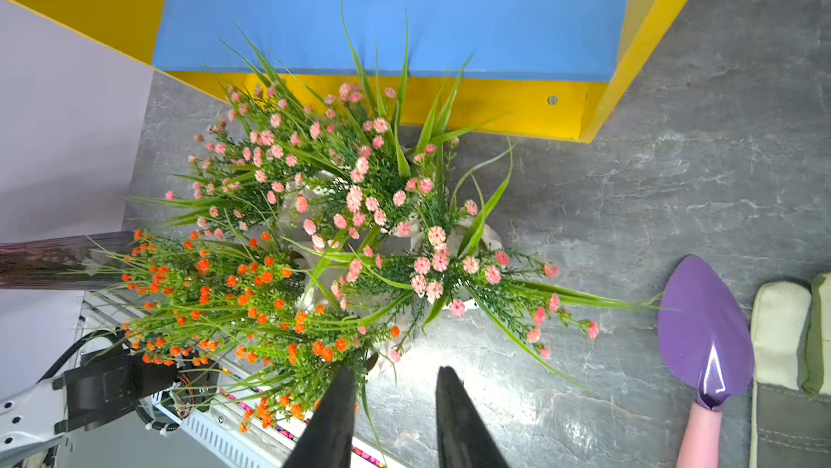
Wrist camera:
For the next grasp on the purple spade, shift left or shift right? Answer in JSON. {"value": "right"}
What is the projected distance from the fingertips to the purple spade along the approach direction in inches? Answer in JSON. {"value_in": 4.5}
